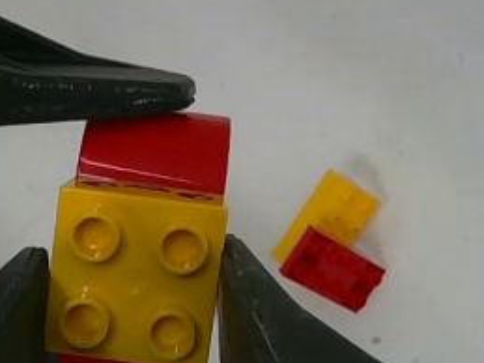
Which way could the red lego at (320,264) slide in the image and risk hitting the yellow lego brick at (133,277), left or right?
Left.
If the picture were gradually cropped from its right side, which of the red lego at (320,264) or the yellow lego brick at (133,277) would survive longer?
The yellow lego brick.
